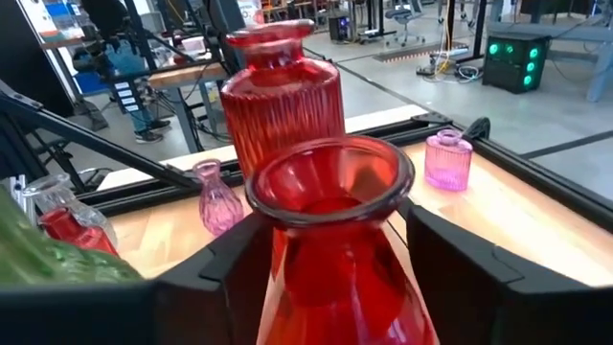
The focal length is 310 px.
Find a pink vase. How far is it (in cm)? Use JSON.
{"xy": [222, 214], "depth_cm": 42.9}
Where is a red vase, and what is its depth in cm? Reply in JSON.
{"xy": [282, 101], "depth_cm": 11.2}
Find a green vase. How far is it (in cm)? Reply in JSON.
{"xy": [41, 260], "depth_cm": 8.2}
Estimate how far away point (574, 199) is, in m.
0.398
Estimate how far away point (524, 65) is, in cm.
276.1
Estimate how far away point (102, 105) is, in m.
3.775
